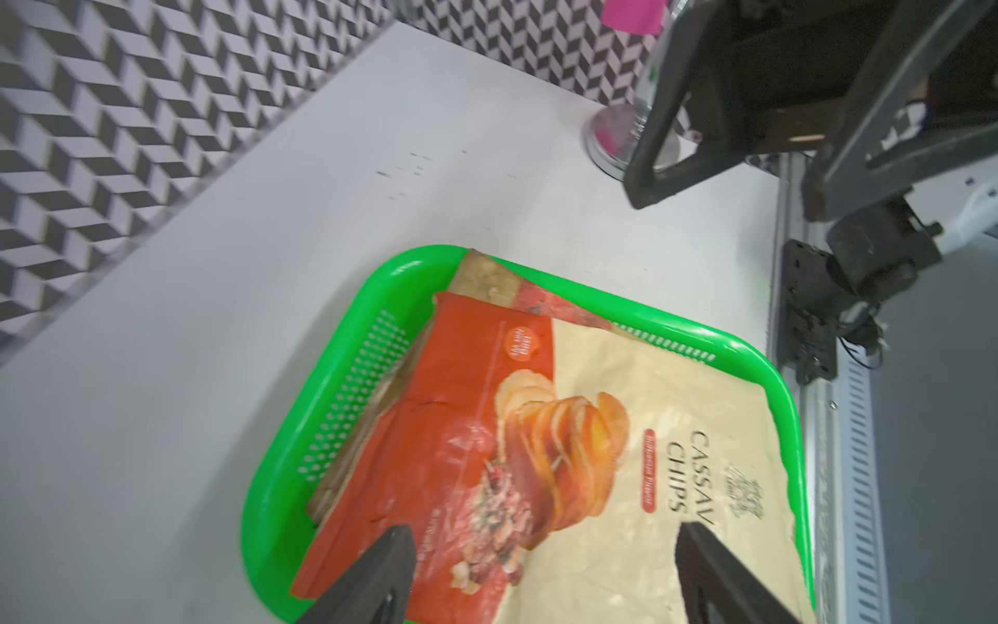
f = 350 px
Should you shift left or right to be lined up with the green basket @ column 674, row 319? Format: JSON
Answer:
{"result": "right"}
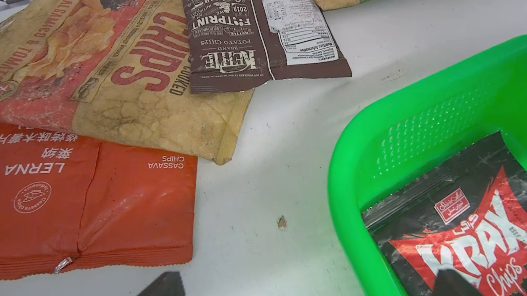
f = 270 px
Should you shift left or right to be lined up with the black KRAX bag @ column 491, row 242? Format: JSON
Answer:
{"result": "right"}
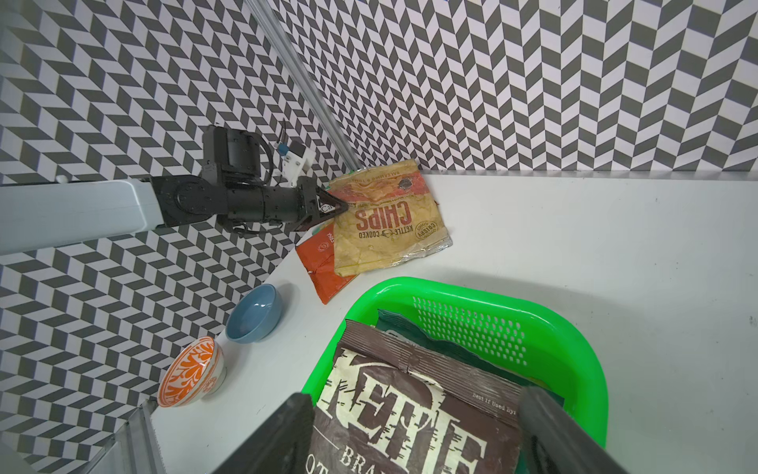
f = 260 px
Should you shift left or right to be lined up with the bright green perforated plastic basket @ column 575, row 341? Format: JSON
Answer:
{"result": "right"}
